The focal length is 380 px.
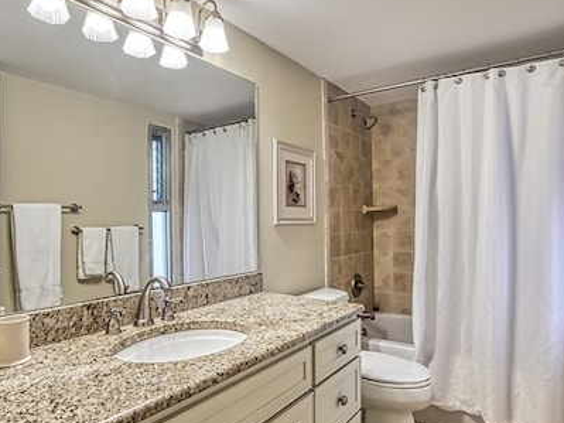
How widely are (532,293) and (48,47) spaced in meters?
2.32

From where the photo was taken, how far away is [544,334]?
1.83 m

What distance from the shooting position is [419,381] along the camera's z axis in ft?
6.15

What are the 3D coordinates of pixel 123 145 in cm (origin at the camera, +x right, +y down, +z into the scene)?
(-58, -25, 149)

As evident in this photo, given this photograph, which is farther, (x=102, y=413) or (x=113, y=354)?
(x=113, y=354)

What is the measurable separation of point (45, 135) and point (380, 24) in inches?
59.8

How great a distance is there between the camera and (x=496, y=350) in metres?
1.96

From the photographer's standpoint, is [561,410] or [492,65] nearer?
[561,410]

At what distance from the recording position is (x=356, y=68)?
94.0 inches

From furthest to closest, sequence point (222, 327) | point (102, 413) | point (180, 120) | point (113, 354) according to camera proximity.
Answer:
point (180, 120) > point (222, 327) > point (113, 354) > point (102, 413)

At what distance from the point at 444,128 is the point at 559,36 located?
2.34 ft

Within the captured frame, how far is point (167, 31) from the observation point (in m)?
1.56

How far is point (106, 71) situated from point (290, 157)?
1.05 meters

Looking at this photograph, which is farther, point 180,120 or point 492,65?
point 492,65

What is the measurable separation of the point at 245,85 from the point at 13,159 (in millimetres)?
1083

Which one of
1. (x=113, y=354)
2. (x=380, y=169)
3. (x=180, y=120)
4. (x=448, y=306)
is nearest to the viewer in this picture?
(x=113, y=354)

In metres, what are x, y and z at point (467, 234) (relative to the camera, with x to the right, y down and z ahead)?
(1.07, 0.13, 2.11)

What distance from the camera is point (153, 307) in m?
1.49

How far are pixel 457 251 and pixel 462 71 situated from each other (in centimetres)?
110

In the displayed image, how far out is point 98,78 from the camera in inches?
56.1

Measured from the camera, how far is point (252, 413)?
108 cm

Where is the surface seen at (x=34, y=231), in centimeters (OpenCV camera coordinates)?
(-74, 6, 123)

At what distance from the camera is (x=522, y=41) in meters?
1.97
